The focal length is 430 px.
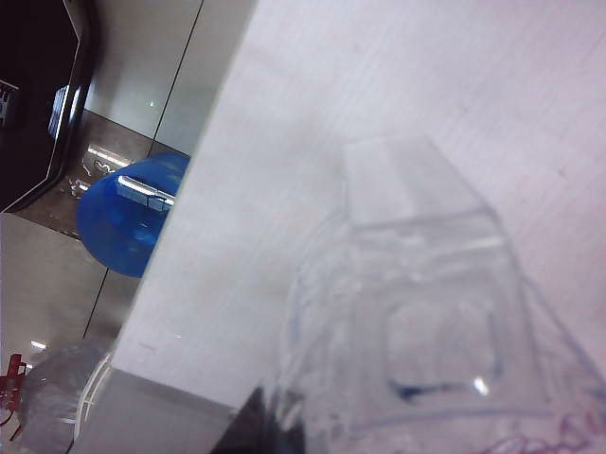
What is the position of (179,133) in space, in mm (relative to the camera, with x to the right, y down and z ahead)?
(-250, -180, 820)

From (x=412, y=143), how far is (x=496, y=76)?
3.4 cm

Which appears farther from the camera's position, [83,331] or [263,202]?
[83,331]

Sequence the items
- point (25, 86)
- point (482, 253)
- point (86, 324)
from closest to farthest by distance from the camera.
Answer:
point (482, 253)
point (25, 86)
point (86, 324)

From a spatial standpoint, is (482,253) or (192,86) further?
(192,86)

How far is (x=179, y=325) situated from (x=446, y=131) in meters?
0.139

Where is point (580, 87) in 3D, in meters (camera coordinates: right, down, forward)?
(0.092, -0.048, 0.147)

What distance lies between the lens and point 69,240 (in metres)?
0.903

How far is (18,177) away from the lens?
0.766 meters

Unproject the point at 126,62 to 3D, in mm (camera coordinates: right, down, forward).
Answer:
(-324, -291, 758)

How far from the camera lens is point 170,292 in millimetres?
186

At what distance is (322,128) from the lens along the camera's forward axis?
15.3 cm

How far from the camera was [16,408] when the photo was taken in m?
0.780

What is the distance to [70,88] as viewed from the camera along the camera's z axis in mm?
707

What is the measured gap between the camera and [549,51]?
0.142m

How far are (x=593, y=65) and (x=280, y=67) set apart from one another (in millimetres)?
104

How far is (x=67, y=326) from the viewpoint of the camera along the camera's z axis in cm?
100.4

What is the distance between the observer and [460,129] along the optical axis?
15.4 cm

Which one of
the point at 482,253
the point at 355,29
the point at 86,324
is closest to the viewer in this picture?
the point at 355,29

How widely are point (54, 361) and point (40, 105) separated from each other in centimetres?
47.4

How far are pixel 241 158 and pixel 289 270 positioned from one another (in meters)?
0.052

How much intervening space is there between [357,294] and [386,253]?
0.065 feet

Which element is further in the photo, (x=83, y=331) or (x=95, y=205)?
(x=83, y=331)
